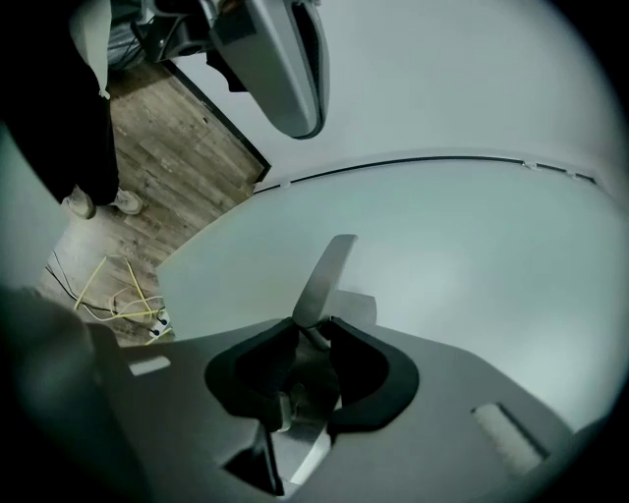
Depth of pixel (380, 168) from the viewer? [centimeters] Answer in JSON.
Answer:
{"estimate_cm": 59.2}
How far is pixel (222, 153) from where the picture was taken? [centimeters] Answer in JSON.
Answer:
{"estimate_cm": 83.1}
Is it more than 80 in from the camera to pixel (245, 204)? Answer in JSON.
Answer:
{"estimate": false}
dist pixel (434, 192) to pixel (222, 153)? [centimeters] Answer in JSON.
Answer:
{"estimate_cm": 123.6}
